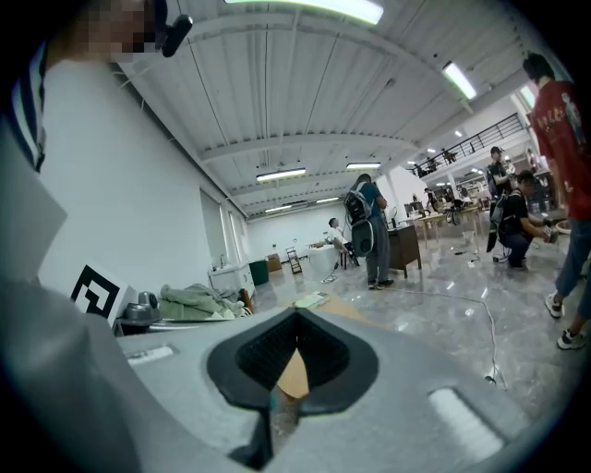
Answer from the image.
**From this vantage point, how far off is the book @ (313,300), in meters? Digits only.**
0.97

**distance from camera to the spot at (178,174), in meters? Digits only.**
1.56

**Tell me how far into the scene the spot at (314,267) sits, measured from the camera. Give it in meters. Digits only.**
4.33

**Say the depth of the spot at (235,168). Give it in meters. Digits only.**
2.80

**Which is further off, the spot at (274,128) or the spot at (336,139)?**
spot at (336,139)

